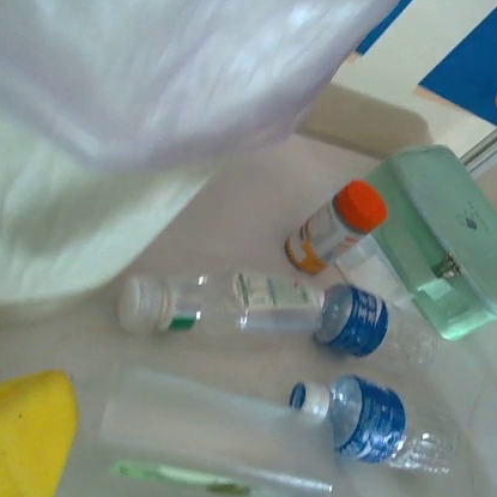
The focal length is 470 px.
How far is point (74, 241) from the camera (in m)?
0.23
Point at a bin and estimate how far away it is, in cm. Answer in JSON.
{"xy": [26, 231], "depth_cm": 21.5}
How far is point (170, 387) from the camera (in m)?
0.29
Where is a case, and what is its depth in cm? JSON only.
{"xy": [456, 255], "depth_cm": 56.5}
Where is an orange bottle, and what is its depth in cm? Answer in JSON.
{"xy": [332, 229], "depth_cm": 46.8}
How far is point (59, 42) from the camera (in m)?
0.13
